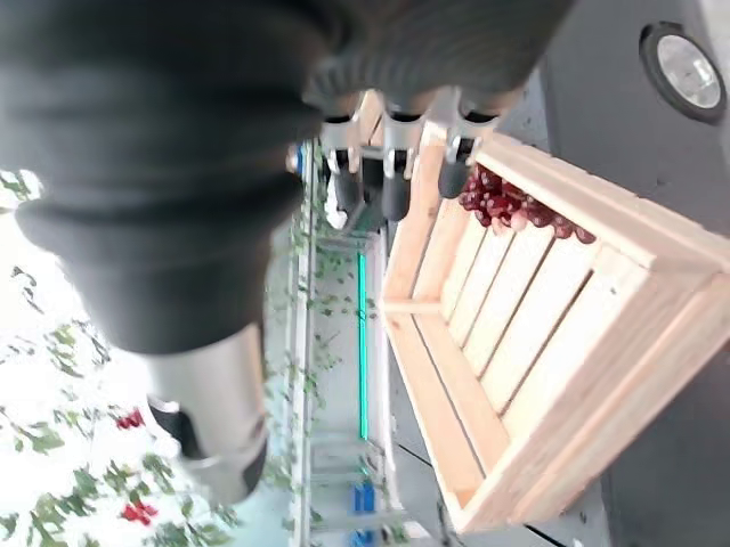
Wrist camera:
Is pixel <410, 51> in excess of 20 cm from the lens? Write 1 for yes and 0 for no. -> 0
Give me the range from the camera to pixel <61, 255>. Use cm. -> Roughly 6.7 cm.
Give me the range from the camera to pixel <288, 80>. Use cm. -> Roughly 6.2 cm.
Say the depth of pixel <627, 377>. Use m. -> Roughly 0.204 m.
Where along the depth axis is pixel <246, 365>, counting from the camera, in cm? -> Roughly 7.7 cm.
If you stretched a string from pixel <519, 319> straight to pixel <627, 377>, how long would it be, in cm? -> Roughly 15.6 cm.
